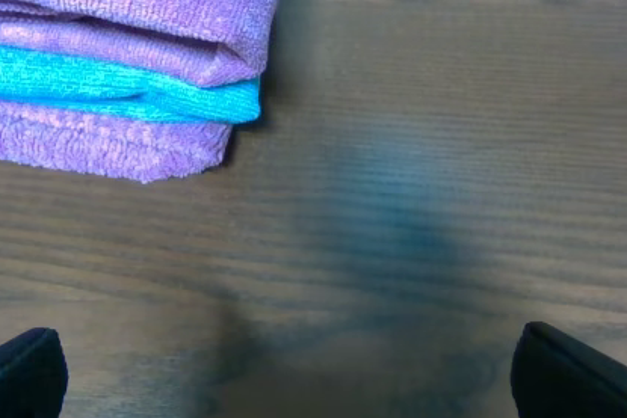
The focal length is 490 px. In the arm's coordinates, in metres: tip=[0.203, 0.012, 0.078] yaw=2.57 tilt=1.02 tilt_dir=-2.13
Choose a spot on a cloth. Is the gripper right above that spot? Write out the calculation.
Cloth: pixel (37, 136)
Spot straight below the gripper: (279, 410)
Error right in the image ≈ -0.108 m
Error up in the image ≈ 0.107 m
Image right, in the arm's axes = (cos(yaw), sin(yaw)) = (cos(2.57), sin(2.57)) = (-0.841, 0.541)
Image up, in the arm's axes = (-sin(yaw), cos(yaw)) = (-0.541, -0.841)
Move = error right × image right + error up × image up = -0.108 × (-0.841, 0.541) + 0.107 × (-0.541, -0.841) = (0.033, -0.148) m
Goal = tip + move = (0.203, 0.012) + (0.033, -0.148) = (0.236, -0.136) m
Length of the move = √(0.033² + (-0.148)²) = 0.152 m
Lined up (within 0.02 m)? 0.152 ≥ 0.02, so no
